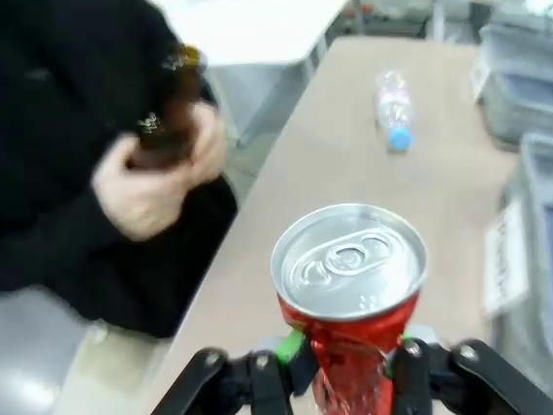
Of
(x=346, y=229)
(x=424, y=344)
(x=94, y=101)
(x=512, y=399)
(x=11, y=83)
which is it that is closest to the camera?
(x=512, y=399)

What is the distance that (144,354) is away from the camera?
1.29 meters

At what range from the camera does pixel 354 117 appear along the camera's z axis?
55.0cm

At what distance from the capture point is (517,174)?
32.6cm

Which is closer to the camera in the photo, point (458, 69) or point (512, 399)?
point (512, 399)

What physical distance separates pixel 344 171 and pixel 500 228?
223mm

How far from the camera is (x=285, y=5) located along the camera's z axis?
1050mm

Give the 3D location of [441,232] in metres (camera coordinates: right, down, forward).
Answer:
(0.194, 0.028, 0.382)

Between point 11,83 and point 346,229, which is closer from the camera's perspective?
point 346,229

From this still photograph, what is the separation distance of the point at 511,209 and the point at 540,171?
0.10 metres

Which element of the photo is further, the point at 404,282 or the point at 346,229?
the point at 346,229

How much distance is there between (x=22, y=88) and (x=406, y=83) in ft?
1.95

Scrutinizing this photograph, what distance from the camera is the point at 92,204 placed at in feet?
1.02

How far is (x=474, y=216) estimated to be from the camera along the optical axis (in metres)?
0.38

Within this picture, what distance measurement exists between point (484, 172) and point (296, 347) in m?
0.43

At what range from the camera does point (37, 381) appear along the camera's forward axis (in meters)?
1.22

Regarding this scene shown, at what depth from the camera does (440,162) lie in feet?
1.48

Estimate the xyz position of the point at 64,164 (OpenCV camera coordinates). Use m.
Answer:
(-0.237, -0.050, 0.343)

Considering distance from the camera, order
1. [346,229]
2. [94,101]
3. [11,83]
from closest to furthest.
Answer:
[346,229], [11,83], [94,101]

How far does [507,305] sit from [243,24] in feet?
3.41

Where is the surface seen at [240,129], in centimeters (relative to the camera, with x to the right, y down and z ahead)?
(-22.5, -48.1, 212.7)

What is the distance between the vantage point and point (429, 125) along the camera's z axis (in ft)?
1.65

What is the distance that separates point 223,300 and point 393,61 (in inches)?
22.34
